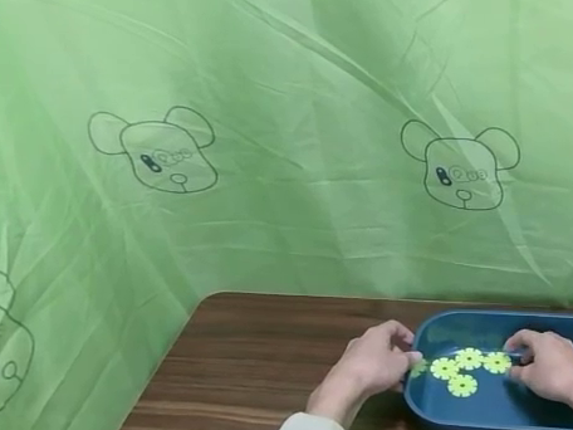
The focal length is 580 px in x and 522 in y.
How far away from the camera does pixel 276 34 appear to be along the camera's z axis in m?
0.568

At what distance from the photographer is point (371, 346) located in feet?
1.753

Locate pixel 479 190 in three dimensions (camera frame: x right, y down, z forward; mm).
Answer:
(196, -31, 591)

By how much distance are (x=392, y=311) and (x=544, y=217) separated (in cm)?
28.6

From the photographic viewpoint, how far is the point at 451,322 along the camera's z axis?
27.39 inches

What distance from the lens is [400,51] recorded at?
1.742ft

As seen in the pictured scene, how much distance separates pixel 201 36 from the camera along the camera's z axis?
59.5 cm

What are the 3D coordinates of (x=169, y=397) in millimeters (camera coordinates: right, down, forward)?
(-130, 230, 702)

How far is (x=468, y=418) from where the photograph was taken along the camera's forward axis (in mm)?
560

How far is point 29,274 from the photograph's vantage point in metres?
0.577

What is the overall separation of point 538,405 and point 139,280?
1.605ft

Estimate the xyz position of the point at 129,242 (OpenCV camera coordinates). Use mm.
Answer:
(-171, 39, 742)

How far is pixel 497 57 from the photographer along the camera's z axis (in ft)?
1.607

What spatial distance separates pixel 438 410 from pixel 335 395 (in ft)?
0.578

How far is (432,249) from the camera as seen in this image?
2.209 ft
